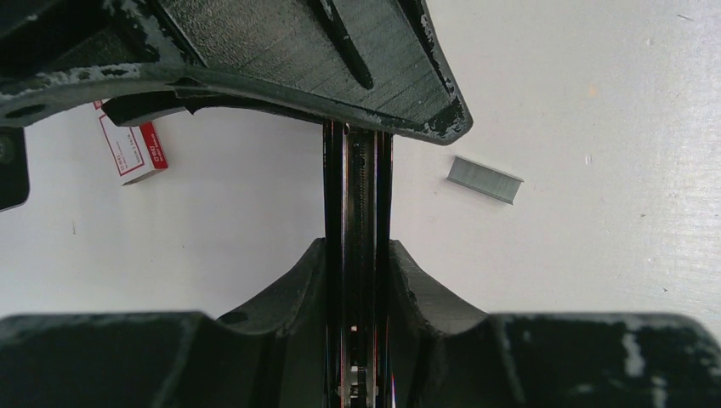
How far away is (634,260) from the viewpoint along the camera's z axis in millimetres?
172

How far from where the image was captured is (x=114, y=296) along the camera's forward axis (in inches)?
11.73

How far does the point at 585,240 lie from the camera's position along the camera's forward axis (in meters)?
0.177

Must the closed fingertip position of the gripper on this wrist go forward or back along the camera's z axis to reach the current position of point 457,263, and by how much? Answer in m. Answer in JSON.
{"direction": "forward", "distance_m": 0.050}

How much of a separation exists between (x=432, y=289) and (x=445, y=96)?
0.056 meters

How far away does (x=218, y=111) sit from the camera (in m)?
0.230

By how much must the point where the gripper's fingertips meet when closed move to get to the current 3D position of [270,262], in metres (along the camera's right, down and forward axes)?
(-0.058, 0.019, 0.090)

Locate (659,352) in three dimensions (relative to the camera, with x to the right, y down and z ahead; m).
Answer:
(0.026, 0.013, 0.031)

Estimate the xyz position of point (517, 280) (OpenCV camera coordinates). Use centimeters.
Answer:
(8.0, 3.9, 19.1)

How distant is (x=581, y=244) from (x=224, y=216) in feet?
0.691

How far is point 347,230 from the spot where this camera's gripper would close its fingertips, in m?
0.027

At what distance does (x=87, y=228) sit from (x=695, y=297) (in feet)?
1.301

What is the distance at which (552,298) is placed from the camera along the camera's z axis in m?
0.188

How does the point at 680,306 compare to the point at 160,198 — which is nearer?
the point at 680,306

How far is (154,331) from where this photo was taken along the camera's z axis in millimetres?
33

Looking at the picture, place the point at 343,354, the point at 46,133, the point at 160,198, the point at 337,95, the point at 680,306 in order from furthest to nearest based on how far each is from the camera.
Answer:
1. the point at 46,133
2. the point at 160,198
3. the point at 680,306
4. the point at 343,354
5. the point at 337,95

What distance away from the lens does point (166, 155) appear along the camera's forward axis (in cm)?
25.0

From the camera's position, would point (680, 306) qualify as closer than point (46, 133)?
Yes

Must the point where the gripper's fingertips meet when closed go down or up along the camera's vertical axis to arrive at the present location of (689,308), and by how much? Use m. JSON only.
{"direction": "down", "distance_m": 0.030}

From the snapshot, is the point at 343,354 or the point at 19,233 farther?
the point at 19,233

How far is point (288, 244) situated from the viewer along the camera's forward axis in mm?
233

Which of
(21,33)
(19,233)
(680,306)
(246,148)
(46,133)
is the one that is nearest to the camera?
(21,33)

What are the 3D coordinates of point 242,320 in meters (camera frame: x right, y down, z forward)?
(-0.023, 0.022, 0.071)

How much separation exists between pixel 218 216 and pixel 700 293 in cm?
26.6

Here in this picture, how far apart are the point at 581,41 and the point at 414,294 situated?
0.147 m

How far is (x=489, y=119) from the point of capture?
7.10 inches

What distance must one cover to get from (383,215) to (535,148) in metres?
0.096
